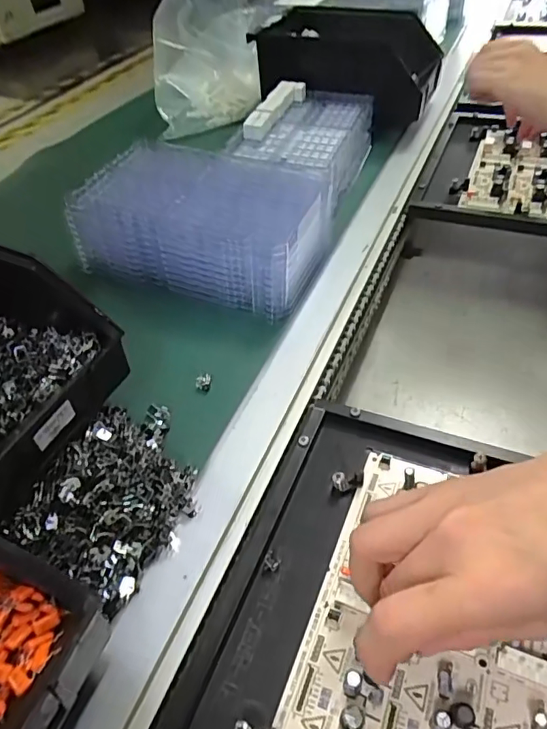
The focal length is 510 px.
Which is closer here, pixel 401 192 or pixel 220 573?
pixel 220 573

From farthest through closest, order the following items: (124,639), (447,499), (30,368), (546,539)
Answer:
(30,368) > (124,639) > (447,499) > (546,539)

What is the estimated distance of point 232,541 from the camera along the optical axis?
309mm

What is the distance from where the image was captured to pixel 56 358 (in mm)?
339

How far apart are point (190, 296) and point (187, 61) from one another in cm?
39.8

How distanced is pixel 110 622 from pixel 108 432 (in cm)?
11.3

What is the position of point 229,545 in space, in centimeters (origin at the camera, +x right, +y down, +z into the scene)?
(-2.6, 10.8, 30.8)

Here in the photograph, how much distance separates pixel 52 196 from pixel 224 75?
0.285 m

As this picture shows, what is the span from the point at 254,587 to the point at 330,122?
1.592 ft

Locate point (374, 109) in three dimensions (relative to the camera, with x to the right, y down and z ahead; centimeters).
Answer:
(12.2, -31.0, 62.1)

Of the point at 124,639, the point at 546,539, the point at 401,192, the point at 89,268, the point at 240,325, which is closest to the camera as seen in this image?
the point at 546,539

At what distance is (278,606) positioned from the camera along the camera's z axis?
283mm

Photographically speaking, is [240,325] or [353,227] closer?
[240,325]

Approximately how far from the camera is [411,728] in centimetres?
24.2

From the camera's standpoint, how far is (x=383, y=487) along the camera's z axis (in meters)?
0.329

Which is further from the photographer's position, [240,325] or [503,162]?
[503,162]

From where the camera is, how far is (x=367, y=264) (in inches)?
18.99

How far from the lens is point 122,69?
2.264m

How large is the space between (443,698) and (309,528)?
4.22 inches

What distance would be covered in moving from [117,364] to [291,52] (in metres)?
0.480

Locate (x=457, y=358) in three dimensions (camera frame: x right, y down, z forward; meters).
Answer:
(0.197, -0.006, 0.549)

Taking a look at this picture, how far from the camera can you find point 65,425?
1.028 feet

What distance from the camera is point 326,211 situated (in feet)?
1.535
